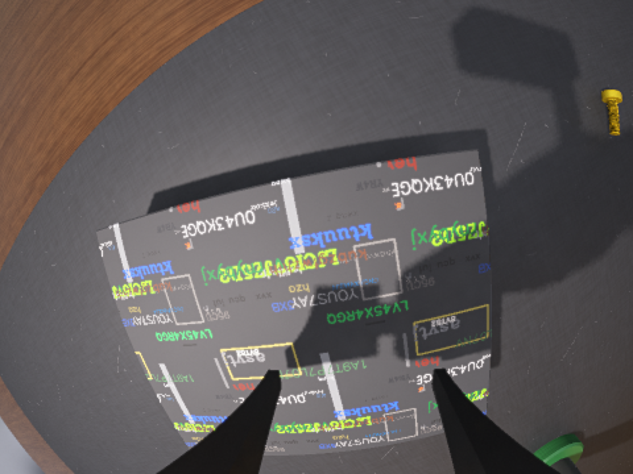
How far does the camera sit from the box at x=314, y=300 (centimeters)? 13.0 centimeters
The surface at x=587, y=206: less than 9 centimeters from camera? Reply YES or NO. NO
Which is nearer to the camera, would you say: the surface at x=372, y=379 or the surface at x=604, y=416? the surface at x=372, y=379
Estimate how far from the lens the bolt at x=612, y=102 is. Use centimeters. 12.4 centimeters
